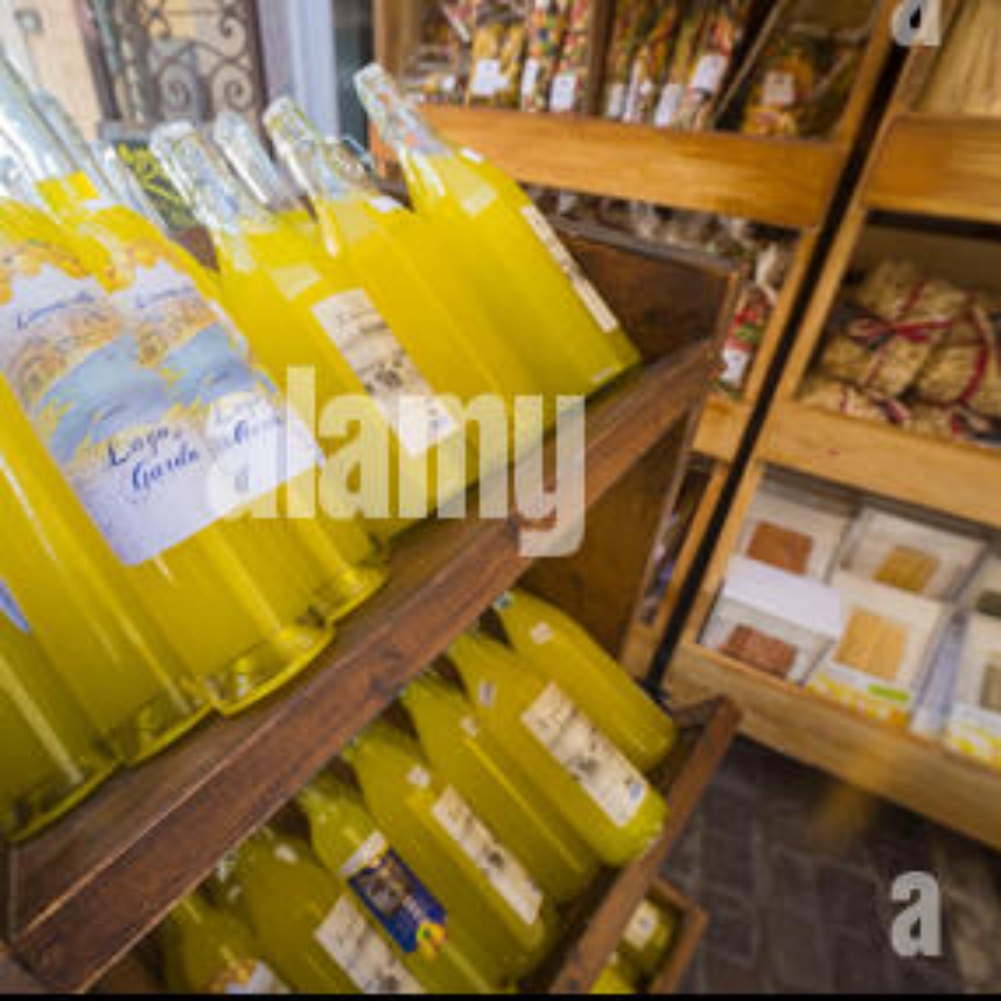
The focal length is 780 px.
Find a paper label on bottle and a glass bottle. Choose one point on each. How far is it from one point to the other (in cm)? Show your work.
Paper label on bottle: at (96, 400), depth ≈ 28.2 cm
Glass bottle: at (92, 404), depth ≈ 28.2 cm
Gap in the image plane ≈ 0.2 cm
Depth gap = 28.2 - 28.2 = 0.0 cm
Total distance = √(gap in the image plane² + depth gap²) = √(0.2² + 0.0²) = 0.2 cm
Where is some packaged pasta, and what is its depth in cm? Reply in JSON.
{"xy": [992, 355], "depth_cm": 82.5}
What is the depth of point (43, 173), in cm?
37.9
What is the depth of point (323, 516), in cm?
34.6
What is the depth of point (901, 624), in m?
0.99
